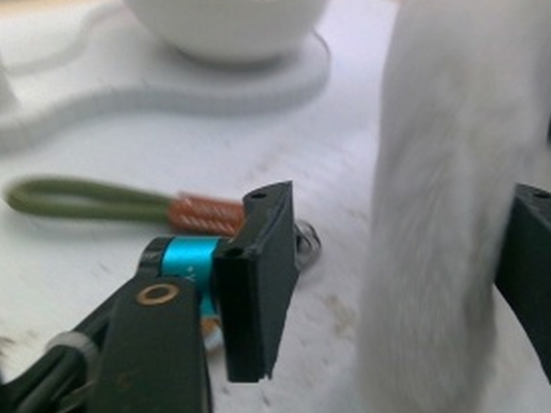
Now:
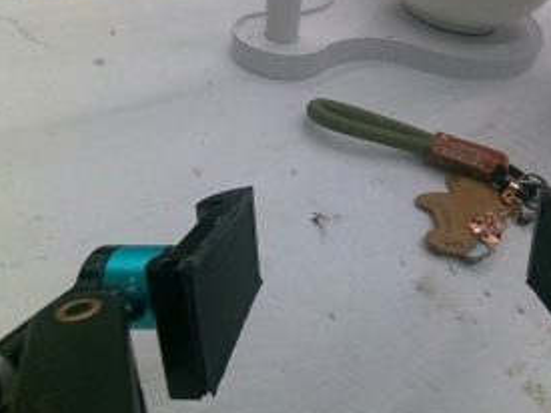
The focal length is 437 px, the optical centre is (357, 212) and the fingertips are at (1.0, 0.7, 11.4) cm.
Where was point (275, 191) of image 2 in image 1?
out of view
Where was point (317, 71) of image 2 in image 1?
[43, 136]
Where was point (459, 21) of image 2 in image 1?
[235, 54]
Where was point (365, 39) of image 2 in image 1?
[112, 93]
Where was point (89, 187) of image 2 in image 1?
out of view
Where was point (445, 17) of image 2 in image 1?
[219, 52]
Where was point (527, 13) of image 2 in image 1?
[309, 31]
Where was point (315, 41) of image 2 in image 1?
[40, 104]
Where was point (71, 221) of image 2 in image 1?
out of view
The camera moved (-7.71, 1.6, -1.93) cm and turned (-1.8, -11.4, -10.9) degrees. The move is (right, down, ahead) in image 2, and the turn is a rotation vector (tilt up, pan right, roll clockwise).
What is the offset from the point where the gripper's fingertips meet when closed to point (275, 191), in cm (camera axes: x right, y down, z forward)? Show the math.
Match in image 1: out of view, so can't triangulate
Estimated depth: about 19.0 cm
Right of the camera = (x - centre x) * depth / focal length = (275 - 357) * 19.0 / 437 = -3.6 cm
Down from the camera = (y - centre y) * depth / focal length = (191 - 212) * 19.0 / 437 = -0.9 cm
Offset = (right, down, depth) - fingertips = (-3.6, -0.9, 19.0) - (1.0, 0.7, 11.4) = (-4.6, -1.6, 7.6) cm
Between the fingers? no
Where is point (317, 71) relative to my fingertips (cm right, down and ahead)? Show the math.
Match in image 1: (43, 136)
Lens distortion: small
With the camera's turn undone = (43, 136) rotated by (1.8, 11.4, 10.9) degrees = (176, 86)
Parallax in x = 176 - 317 = -141 px
Pixels from centre = 176 - 357 = -181 px
Depth = (focal length * move right - pixels from centre * move ahead) / parallax = (437 * (-7.71) - (-181) * (-1.93)) / (-141) = (-3369.27 - 349.33) / (-141) = -3718.6 / (-141) = 26.4 cm
Right of the camera = (x - centre x) * depth / focal length = (317 - 357) * 26.4 / 437 = -2.4 cm
Down from the camera = (y - centre y) * depth / focal length = (71 - 212) * 26.4 / 437 = -8.5 cm
Offset = (right, down, depth) - fingertips = (-2.4, -8.5, 26.4) - (1.0, 0.7, 11.4) = (-3.4, -9.2, 15.0) cm
Between the fingers? no
